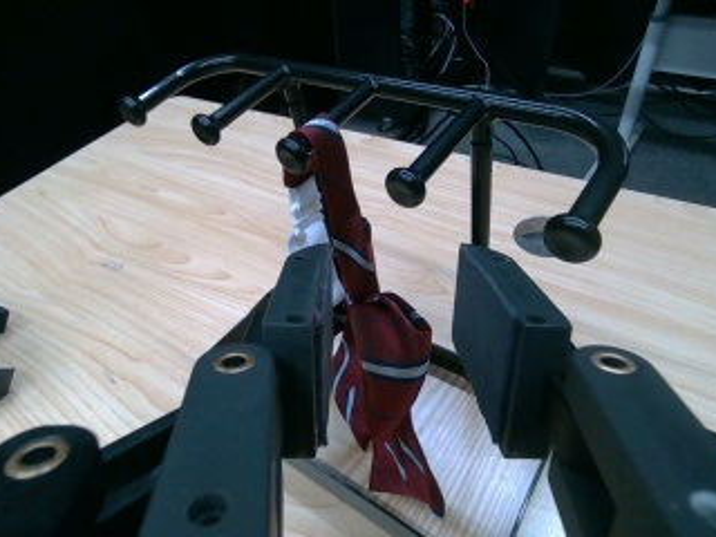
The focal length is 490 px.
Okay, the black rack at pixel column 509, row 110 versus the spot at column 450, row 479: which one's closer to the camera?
black rack at pixel column 509, row 110
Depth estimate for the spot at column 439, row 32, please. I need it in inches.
69.1
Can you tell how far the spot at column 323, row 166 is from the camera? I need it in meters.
0.169
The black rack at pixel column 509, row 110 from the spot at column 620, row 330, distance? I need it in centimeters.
21.6
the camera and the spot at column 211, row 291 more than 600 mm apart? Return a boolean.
False
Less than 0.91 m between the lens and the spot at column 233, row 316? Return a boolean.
True
